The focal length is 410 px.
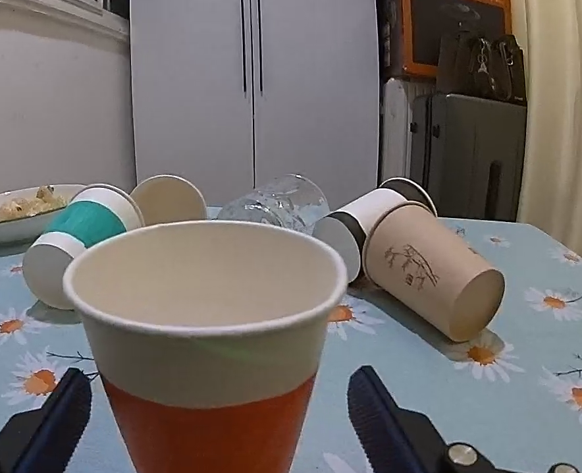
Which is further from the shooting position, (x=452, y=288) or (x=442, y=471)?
(x=452, y=288)

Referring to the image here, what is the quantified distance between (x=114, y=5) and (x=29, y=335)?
1616 mm

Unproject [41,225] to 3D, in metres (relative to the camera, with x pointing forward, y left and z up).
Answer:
(0.375, 0.265, 0.016)

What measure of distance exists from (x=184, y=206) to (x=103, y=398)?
0.656 feet

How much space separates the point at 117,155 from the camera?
58.23 inches

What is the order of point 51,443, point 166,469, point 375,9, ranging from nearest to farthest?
1. point 51,443
2. point 166,469
3. point 375,9

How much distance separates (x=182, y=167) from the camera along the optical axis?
1612 mm

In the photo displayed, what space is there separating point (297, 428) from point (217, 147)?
1569 millimetres

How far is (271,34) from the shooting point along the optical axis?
1457 mm

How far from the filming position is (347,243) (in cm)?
29.5

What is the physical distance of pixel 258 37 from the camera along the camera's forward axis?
1.460m

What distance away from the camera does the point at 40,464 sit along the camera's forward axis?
62 mm

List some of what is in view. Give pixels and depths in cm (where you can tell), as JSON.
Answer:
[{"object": "clear glass", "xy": [274, 209]}, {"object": "black-banded cup", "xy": [360, 222], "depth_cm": 29.6}, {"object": "beige printed cup", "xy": [431, 275], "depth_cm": 23.3}, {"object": "orange-and-white paper cup", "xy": [214, 380], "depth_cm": 7.7}, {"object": "teal cup", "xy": [76, 242]}]

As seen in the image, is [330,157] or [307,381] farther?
[330,157]

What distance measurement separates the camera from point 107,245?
0.369 ft

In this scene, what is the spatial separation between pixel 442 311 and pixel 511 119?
1083mm

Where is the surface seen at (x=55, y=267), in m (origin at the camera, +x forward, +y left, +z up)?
(0.231, 0.152, -0.018)

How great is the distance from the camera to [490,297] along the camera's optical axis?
0.748 feet
